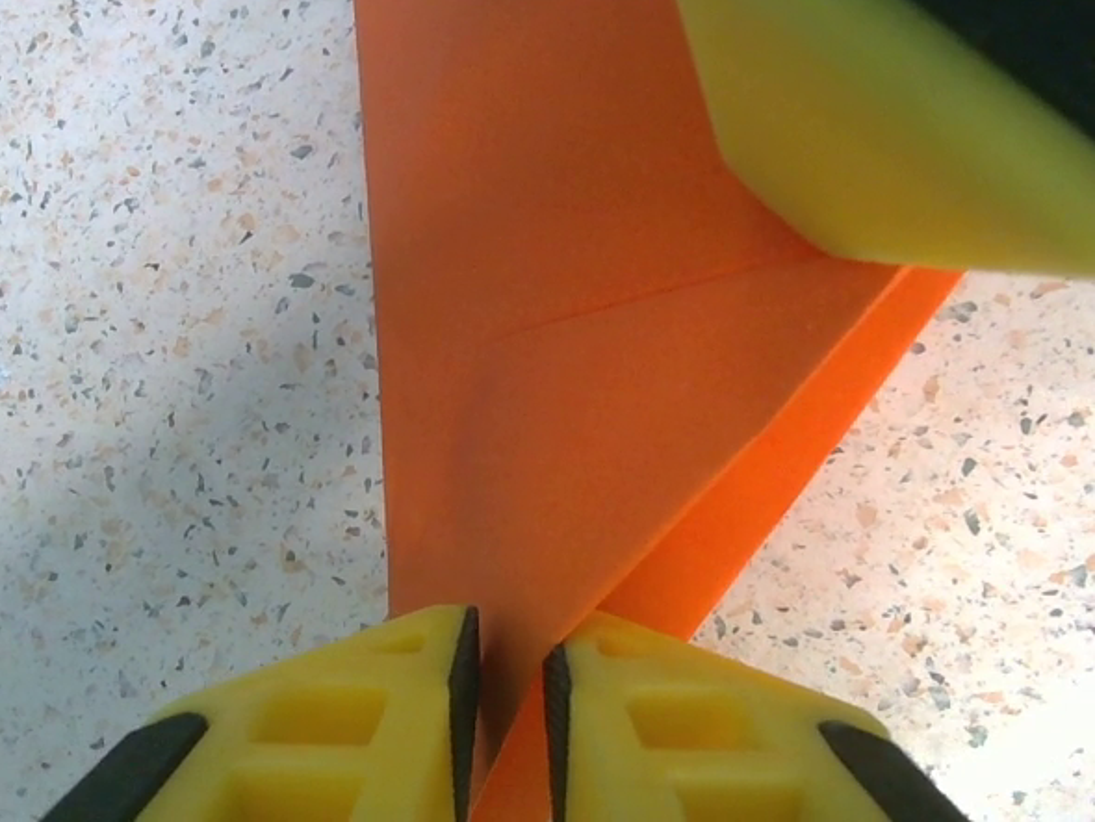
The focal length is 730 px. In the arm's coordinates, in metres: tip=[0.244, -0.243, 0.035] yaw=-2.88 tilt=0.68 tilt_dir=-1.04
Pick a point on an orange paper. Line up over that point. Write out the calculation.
Orange paper: at (539, 210)
Spot straight below the gripper: (510, 641)
Offset right in the image ≈ 0.002 m
Offset up in the image ≈ 0.062 m
Image right, in the arm's axes = (cos(yaw), sin(yaw)) = (cos(-2.88), sin(-2.88)) = (-0.966, -0.259)
Image up, in the arm's axes = (-sin(yaw), cos(yaw)) = (0.259, -0.966)
Move = offset right × image right + offset up × image up = 0.002 × (-0.966, -0.259) + 0.062 × (0.259, -0.966) = (0.014, -0.060) m
Goal = tip + move = (0.244, -0.243) + (0.014, -0.060) = (0.258, -0.303) m
Distance to move = √(0.014² + (-0.060)²) = 0.062 m
Lined up before the move (within 0.02 m)? 0.062 ≥ 0.02, so no
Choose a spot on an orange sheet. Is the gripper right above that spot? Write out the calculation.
Orange sheet: at (539, 284)
Spot straight below the gripper: (510, 641)
Offset right in the image ≈ 0.002 m
Offset up in the image ≈ 0.050 m
Image right, in the arm's axes = (cos(yaw), sin(yaw)) = (cos(-2.88), sin(-2.88)) = (-0.966, -0.259)
Image up, in the arm's axes = (-sin(yaw), cos(yaw)) = (0.259, -0.966)
Move = offset right × image right + offset up × image up = 0.002 × (-0.966, -0.259) + 0.050 × (0.259, -0.966) = (0.011, -0.049) m
Goal = tip + move = (0.244, -0.243) + (0.011, -0.049) = (0.255, -0.292) m
Distance to move = √(0.011² + (-0.049)²) = 0.050 m
Lined up (within 0.02 m)? 0.050 ≥ 0.02, so no
